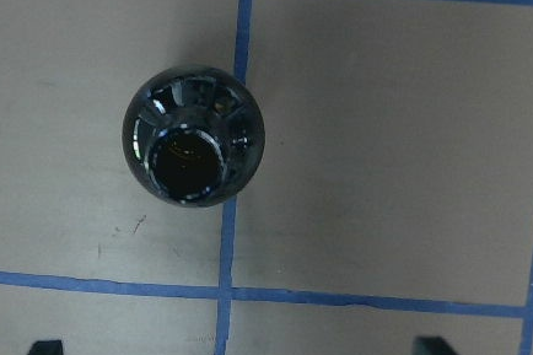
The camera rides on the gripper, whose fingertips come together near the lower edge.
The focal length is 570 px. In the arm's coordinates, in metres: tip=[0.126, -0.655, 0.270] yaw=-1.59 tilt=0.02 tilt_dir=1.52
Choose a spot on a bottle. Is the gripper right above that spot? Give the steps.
Bottle: at (193, 136)
Going straight down, the gripper lands at: (213, 185)
Offset right in the image ≈ -0.012 m
Offset up in the image ≈ 0.055 m
Image right, in the arm's axes = (cos(yaw), sin(yaw)) = (cos(-1.59), sin(-1.59)) = (-0.019, -1.000)
Image up, in the arm's axes = (-sin(yaw), cos(yaw)) = (1.000, -0.019)
Move = offset right × image right + offset up × image up = -0.012 × (-0.019, -1.000) + 0.055 × (1.000, -0.019) = (0.055, 0.011) m
Goal = tip + move = (0.126, -0.655) + (0.055, 0.011) = (0.181, -0.644) m
Length of the move = √(0.055² + 0.011²) = 0.056 m
Lined up (within 0.02 m)? 0.056 ≥ 0.02, so no
